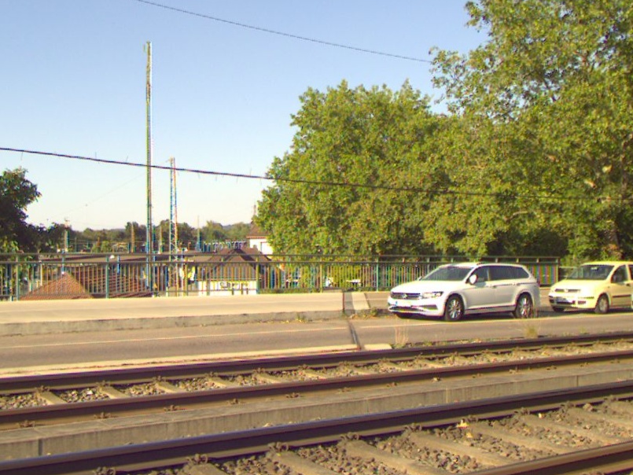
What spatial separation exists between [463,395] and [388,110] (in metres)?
59.2

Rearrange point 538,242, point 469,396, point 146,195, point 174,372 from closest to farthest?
point 469,396 < point 174,372 < point 538,242 < point 146,195

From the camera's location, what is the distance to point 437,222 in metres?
33.7

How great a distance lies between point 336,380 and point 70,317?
10142 mm

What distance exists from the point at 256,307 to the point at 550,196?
24.7 metres

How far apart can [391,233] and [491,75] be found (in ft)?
28.4

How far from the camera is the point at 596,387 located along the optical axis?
8033 mm

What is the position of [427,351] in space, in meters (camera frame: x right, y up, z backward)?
(1.43, -1.45, -10.63)

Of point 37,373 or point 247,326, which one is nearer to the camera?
point 37,373

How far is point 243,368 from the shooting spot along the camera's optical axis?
8.94 m

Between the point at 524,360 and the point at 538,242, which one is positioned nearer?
the point at 524,360

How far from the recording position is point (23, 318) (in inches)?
599

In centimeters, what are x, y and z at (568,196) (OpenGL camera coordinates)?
(1063, 170, -3553)

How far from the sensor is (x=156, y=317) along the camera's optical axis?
17.2m

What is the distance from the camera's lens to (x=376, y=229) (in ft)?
113

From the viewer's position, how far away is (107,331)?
1381 cm

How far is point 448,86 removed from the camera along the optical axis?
39810 millimetres

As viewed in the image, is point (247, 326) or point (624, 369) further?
point (247, 326)

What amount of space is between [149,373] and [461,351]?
452 centimetres

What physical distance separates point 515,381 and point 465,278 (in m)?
12.6

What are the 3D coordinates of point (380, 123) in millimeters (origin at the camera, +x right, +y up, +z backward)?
(4921, 8807, -63655)

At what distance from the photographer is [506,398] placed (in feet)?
23.6

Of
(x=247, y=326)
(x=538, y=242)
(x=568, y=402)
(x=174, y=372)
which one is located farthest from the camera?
(x=538, y=242)
